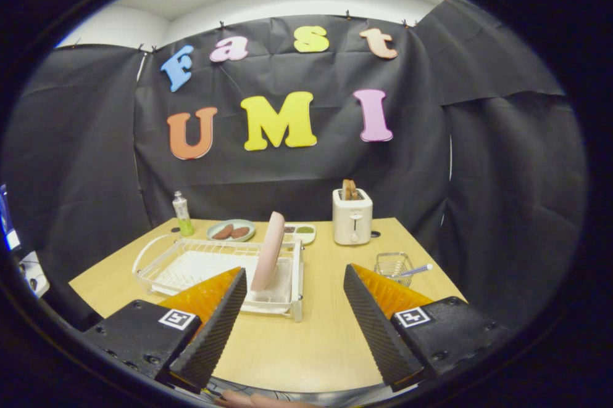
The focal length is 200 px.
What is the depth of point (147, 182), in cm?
93.2
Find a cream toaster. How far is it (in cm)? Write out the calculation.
Position in the image: (352, 212)
Edge pixels: (332, 217), (371, 216)
Size in pixels = √((371 − 332)² + (217 − 216)²) = 39 px
True size ≈ 12.6 cm
Distance = focal length × true size ÷ size in pixels = 200 × 12.6 ÷ 39 = 64.6 cm
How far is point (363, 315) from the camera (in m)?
0.088
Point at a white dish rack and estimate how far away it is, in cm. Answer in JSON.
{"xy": [198, 259], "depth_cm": 54.0}
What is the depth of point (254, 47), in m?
0.787
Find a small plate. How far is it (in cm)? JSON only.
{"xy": [236, 222], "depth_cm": 87.1}
